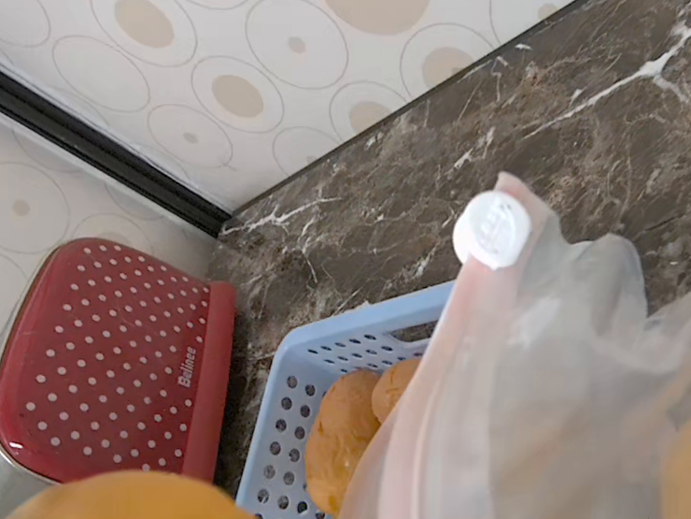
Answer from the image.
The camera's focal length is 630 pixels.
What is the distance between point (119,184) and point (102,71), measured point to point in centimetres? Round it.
16 centimeters.
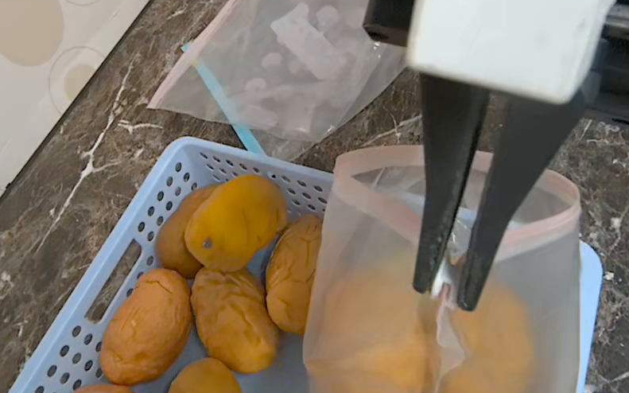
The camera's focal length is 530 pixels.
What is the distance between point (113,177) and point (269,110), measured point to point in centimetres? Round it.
19 centimeters.
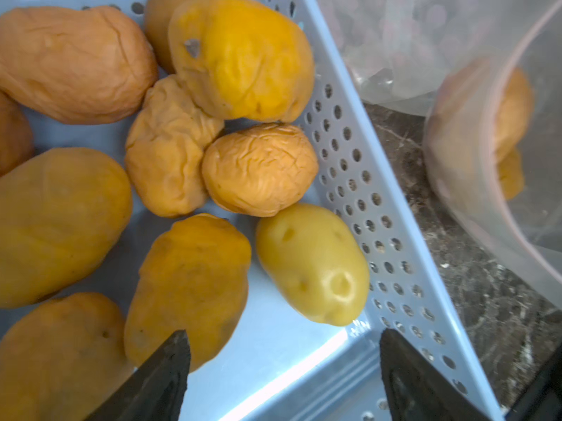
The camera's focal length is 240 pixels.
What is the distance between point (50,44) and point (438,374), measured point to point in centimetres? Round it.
22 centimeters.
